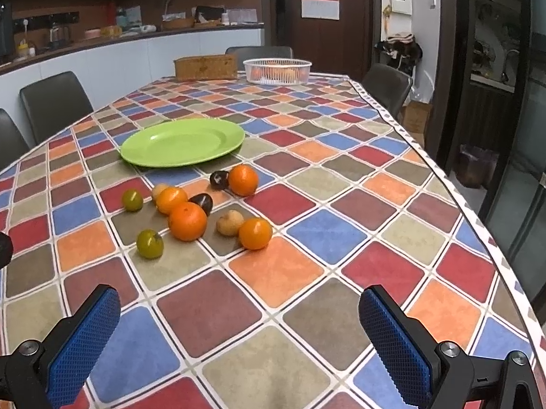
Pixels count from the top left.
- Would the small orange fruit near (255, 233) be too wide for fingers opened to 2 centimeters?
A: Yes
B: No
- A
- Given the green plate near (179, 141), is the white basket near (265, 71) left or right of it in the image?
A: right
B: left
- A
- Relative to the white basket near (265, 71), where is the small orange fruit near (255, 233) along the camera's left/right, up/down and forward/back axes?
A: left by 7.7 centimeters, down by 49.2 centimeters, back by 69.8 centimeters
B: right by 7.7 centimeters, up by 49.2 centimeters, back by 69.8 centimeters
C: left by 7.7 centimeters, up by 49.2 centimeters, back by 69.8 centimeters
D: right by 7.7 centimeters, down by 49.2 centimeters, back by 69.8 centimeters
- A
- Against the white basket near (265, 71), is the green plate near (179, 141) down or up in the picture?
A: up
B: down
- B
